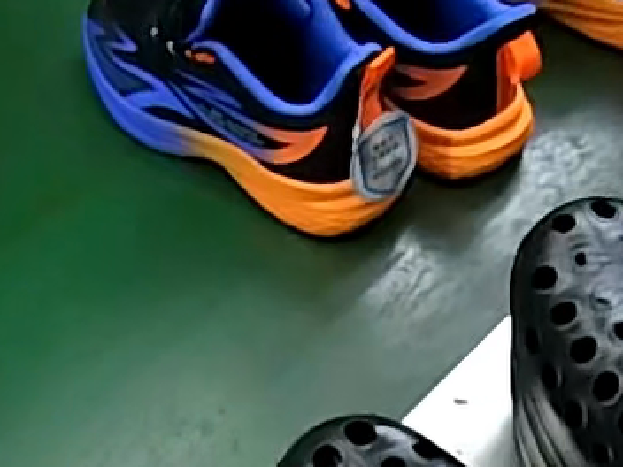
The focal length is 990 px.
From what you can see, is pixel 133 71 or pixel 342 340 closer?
pixel 342 340

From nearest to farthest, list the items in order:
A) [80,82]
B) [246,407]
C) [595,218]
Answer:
[595,218], [246,407], [80,82]

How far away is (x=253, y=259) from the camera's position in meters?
0.567

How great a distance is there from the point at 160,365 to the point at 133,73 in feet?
0.614

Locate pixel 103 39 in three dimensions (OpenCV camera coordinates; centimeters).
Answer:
(-13.0, -12.1, 62.3)

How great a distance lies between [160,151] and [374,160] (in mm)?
150

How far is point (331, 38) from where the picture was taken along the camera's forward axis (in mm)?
556

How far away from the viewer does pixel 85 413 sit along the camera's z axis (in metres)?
0.514

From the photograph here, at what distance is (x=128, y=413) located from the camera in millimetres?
512

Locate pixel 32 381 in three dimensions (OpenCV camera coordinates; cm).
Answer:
(-15.0, 7.9, 52.6)

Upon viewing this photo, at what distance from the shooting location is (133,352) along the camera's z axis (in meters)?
0.535

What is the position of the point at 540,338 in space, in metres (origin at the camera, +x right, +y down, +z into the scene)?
(0.078, 0.036, 0.336)

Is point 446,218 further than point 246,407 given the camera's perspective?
Yes

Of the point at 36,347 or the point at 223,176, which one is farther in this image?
the point at 223,176

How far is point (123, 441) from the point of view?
0.503 m

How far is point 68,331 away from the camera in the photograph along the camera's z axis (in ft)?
1.790

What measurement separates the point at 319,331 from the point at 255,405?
0.056m

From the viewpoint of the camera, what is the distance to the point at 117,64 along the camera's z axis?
0.612 m

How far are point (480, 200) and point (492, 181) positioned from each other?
0.058ft

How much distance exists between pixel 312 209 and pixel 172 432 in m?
0.147

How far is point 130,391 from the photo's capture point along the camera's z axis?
0.520m

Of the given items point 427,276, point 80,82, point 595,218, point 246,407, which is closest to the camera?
point 595,218

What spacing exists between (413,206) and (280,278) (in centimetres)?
9.7
